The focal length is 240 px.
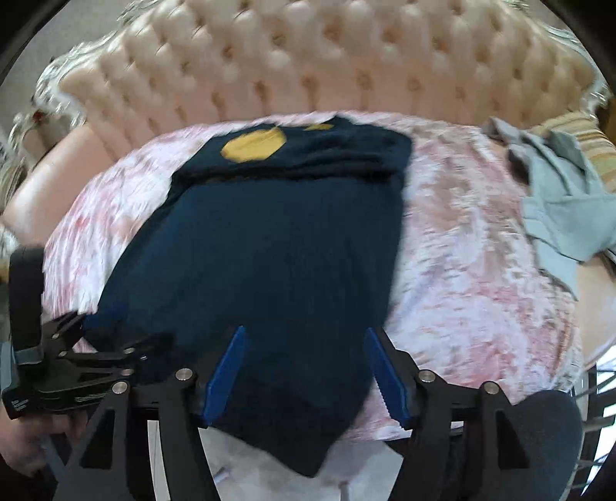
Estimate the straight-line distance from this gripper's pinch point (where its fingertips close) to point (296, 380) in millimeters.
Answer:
51

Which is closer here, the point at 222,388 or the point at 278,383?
the point at 222,388

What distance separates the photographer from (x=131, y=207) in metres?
0.31

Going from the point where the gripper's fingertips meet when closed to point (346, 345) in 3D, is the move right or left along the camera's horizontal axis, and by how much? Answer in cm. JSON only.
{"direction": "right", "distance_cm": 2.8}

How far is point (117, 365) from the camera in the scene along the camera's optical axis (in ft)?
0.40

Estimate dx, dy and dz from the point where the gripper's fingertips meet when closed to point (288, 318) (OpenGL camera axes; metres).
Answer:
(-0.014, -0.005, -0.047)

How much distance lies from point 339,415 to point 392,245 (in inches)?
5.60

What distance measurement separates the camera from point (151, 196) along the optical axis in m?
0.32

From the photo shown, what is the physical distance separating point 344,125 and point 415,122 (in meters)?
0.21

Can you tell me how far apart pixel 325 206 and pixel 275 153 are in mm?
114

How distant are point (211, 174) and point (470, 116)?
71.3cm

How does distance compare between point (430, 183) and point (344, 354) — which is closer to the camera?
point (344, 354)

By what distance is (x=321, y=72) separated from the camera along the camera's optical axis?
444 millimetres

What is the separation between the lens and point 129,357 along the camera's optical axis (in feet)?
0.44

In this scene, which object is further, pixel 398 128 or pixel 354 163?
pixel 398 128

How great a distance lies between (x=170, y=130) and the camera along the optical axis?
21.64 inches

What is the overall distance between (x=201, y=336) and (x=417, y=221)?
22.8cm

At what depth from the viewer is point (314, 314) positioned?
0.18 metres

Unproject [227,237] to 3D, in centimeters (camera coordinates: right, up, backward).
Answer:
(-7.8, 2.6, -22.5)

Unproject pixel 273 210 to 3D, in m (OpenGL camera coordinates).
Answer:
(-0.033, 0.055, -0.235)

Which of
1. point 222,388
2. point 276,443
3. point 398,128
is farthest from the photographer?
point 398,128

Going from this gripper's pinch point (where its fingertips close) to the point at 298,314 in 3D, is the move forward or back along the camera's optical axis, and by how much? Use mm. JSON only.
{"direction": "forward", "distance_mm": 48}

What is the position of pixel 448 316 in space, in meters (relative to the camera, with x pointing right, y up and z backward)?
(0.121, -0.044, -0.172)

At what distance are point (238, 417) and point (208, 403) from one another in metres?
0.10

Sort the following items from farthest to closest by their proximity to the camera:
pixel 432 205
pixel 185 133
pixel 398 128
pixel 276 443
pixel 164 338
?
pixel 185 133
pixel 398 128
pixel 432 205
pixel 164 338
pixel 276 443

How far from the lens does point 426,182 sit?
0.26 meters

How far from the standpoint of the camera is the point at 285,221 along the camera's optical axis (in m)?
0.22
